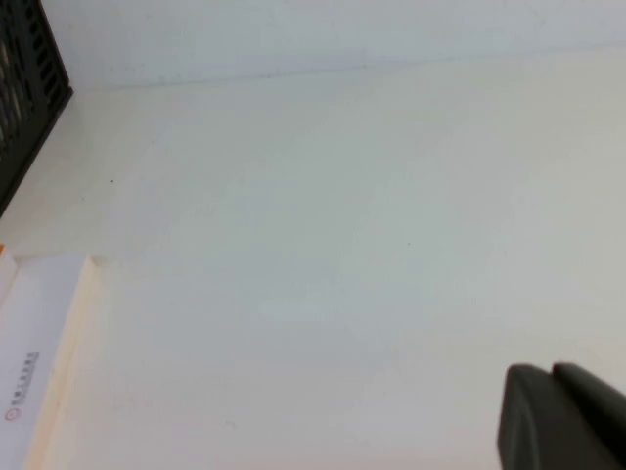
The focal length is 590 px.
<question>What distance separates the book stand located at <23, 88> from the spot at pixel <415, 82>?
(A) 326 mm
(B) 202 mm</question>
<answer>A</answer>
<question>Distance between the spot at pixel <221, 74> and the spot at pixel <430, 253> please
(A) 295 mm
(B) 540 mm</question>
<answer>A</answer>
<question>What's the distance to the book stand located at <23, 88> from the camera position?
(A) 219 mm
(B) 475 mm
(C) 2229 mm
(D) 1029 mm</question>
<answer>B</answer>
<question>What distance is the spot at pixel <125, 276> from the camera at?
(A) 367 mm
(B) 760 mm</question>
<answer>A</answer>
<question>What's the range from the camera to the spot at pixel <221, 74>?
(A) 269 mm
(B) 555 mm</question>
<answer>B</answer>
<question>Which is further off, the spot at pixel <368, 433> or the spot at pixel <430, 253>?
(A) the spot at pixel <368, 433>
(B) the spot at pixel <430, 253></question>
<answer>B</answer>
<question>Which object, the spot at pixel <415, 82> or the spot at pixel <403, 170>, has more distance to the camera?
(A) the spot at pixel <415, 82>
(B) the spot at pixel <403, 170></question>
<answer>A</answer>
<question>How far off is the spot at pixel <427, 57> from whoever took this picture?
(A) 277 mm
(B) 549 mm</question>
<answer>B</answer>
